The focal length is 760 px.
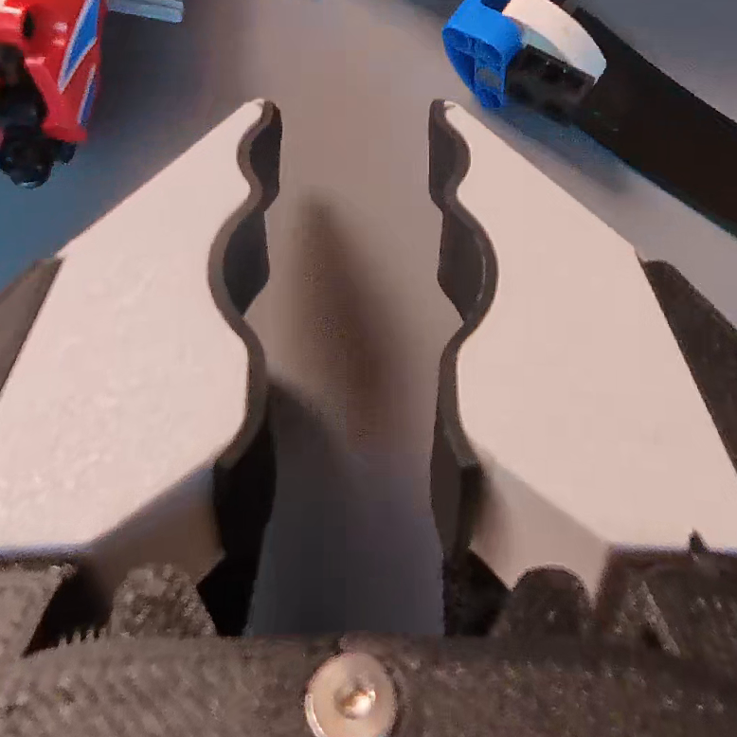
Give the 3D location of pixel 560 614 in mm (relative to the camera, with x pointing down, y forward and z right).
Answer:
(17, 65, 15)

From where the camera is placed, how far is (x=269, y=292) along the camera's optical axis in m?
0.159

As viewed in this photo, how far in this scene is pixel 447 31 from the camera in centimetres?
15.0

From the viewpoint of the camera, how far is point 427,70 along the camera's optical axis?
16.7cm

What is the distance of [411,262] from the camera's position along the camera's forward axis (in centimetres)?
16.2

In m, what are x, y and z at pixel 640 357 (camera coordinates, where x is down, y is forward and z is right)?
(-0.003, 0.084, 0.029)

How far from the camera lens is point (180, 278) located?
91 millimetres

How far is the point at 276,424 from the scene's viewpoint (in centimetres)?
15.7

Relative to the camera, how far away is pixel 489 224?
9.9 centimetres

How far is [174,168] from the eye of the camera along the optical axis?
0.351ft

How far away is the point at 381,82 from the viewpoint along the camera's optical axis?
166mm

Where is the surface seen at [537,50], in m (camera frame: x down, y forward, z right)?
(-0.068, 0.150, 0.036)
